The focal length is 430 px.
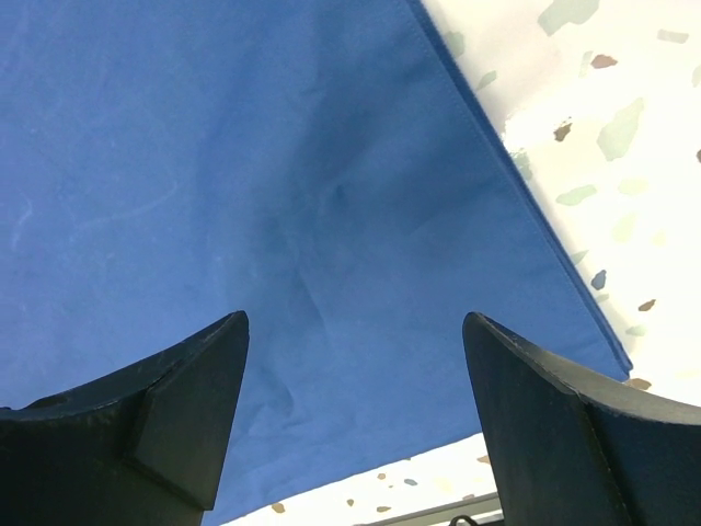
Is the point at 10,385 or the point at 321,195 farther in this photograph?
the point at 10,385

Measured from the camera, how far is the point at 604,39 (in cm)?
15.7

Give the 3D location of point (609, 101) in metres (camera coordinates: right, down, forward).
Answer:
(0.098, -0.066, 0.167)

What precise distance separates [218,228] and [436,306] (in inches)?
4.55

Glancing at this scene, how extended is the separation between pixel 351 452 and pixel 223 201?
0.600 feet

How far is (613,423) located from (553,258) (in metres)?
0.144

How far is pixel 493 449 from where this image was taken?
11.6cm

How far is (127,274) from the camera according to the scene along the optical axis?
0.239 metres

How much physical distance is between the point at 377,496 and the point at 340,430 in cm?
8.3

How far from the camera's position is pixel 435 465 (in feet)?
0.954

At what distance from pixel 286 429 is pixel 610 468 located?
247 mm

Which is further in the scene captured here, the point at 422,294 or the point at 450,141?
the point at 422,294

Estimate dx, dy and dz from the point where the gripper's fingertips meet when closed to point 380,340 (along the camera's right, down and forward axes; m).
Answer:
(0.013, 0.021, 0.087)

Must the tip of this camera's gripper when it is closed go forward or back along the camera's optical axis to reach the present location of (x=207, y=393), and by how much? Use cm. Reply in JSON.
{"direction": "back", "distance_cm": 4.2}

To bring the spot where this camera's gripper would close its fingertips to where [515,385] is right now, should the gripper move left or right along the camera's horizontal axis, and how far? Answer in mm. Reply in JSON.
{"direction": "right", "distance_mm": 38}

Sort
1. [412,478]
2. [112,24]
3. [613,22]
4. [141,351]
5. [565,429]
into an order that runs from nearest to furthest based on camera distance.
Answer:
[565,429], [613,22], [112,24], [141,351], [412,478]

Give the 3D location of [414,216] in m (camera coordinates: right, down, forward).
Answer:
(0.025, -0.024, 0.196)

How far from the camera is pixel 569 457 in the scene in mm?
75

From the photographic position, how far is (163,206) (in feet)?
0.702

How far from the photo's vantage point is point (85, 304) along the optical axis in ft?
0.838

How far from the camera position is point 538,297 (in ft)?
0.675

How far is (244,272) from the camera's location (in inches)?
8.72

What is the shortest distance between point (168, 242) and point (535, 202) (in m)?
0.180

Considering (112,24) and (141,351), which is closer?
(112,24)

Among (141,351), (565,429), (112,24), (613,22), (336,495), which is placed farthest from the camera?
(336,495)

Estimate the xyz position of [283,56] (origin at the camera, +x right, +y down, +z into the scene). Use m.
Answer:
(-0.030, -0.084, 0.168)

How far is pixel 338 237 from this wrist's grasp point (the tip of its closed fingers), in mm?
66
